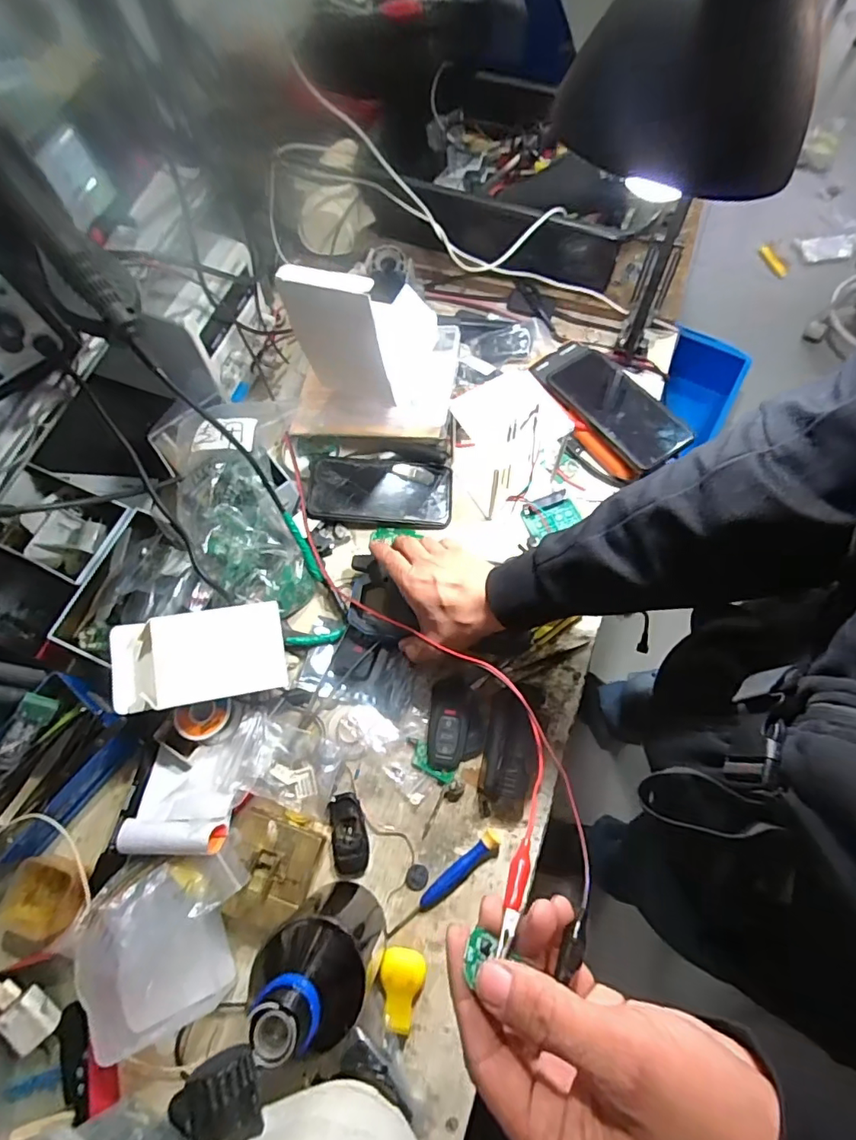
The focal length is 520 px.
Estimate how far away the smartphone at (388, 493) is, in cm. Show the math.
Opposite edges: (305, 491), (451, 497)
True size parallel to the image plane ≈ 16.5 cm
Size in the image = √((451 - 305)² + (497 - 491)²) = 146 px
Depth = focal length × true size / size in the image = 520 × 16.5 / 146 = 58.8 cm
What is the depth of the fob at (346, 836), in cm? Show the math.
Opposite edges: (343, 792), (354, 880)
True size parallel to the image plane ≈ 8.1 cm
Size in the image = √((354 - 343)² + (880 - 792)²) = 89 px
Depth = focal length × true size / size in the image = 520 × 8.1 / 89 = 47.3 cm
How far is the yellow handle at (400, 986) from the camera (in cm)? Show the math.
Opposite edges: (412, 948), (389, 1031)
True size parallel to the image plane ≈ 7.2 cm
Size in the image = √((412 - 389)² + (1031 - 948)²) = 86 px
Depth = focal length × true size / size in the image = 520 × 7.2 / 86 = 43.5 cm
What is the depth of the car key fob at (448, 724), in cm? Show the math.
Opposite edges: (454, 677), (443, 772)
True size parallel to the image plane ≈ 9.4 cm
Size in the image = √((454 - 443)² + (772 - 677)²) = 96 px
Depth = focal length × true size / size in the image = 520 × 9.4 / 96 = 50.9 cm
